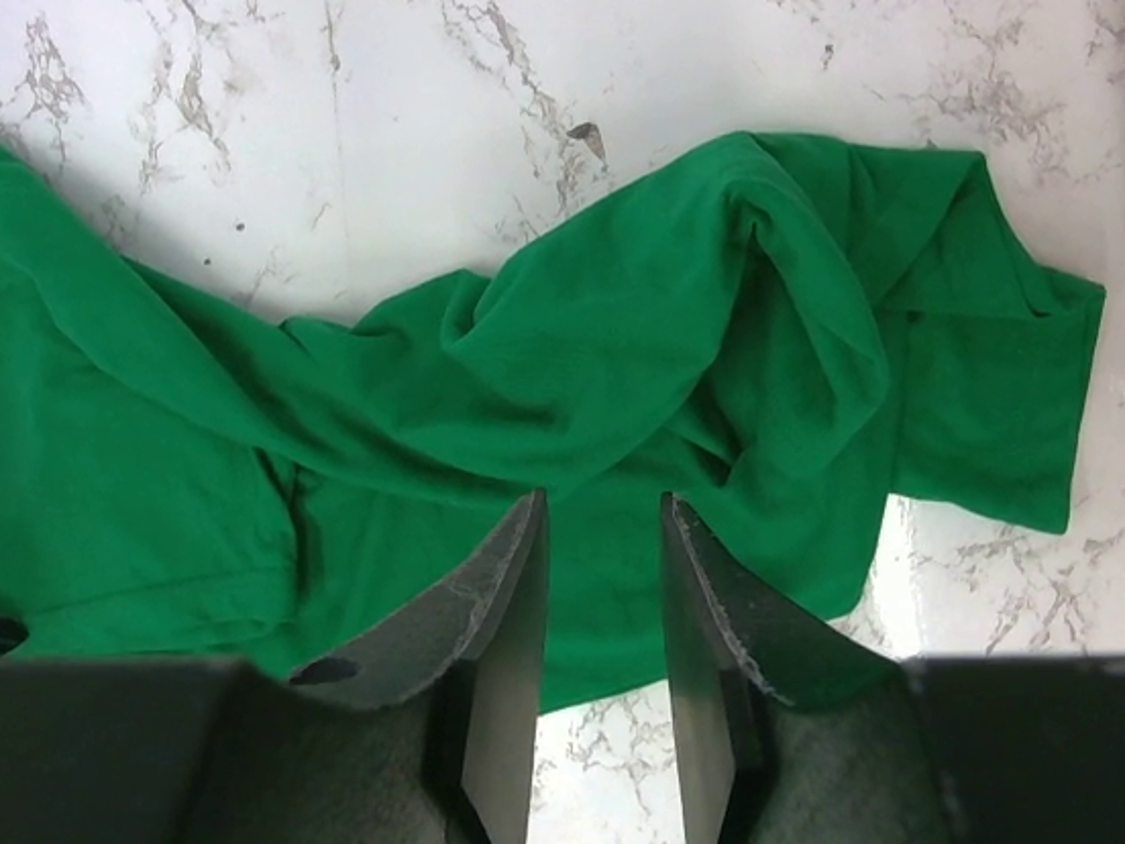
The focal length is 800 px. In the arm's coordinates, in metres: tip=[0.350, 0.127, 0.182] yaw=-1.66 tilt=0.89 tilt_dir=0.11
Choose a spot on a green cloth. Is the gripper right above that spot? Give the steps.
Green cloth: at (793, 331)
Where the gripper would land: (701, 460)
Error right in the picture ≈ 0.034 m
Error up in the picture ≈ 0.045 m
Picture right, in the arm's axes = (cos(yaw), sin(yaw)) = (cos(-1.66), sin(-1.66)) = (-0.089, -0.996)
Picture up, in the arm's axes = (-sin(yaw), cos(yaw)) = (0.996, -0.089)
Move = error right × picture right + error up × picture up = 0.034 × (-0.089, -0.996) + 0.045 × (0.996, -0.089) = (0.042, -0.038) m
Goal = tip + move = (0.350, 0.127) + (0.042, -0.038) = (0.392, 0.089) m
Length of the move = √(0.042² + (-0.038)²) = 0.057 m
Lined up (within 0.02 m)? 0.057 ≥ 0.02, so no
